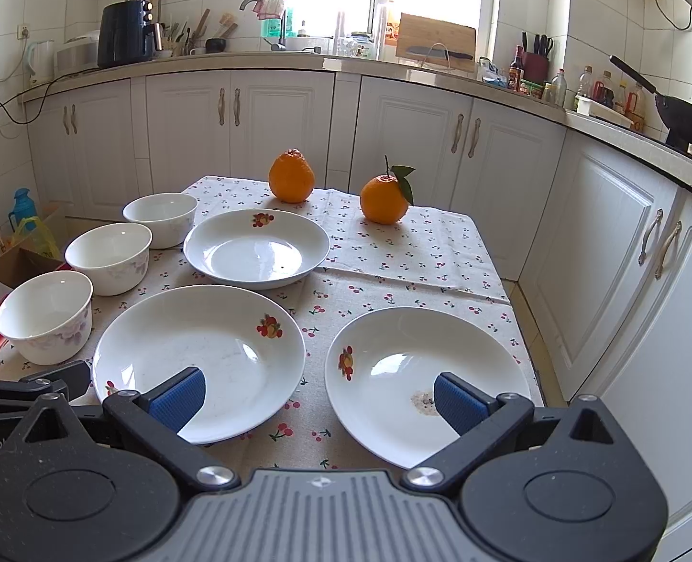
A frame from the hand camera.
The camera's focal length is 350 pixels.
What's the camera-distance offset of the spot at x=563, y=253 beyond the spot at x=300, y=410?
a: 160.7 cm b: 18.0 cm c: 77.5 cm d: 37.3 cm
c
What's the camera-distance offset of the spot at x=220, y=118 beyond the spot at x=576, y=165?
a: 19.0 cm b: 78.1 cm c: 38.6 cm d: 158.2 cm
a
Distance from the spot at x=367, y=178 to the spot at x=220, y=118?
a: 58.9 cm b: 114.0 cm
a
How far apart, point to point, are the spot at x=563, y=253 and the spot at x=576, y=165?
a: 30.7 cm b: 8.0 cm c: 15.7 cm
a
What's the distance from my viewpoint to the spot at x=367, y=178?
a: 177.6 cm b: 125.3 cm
b
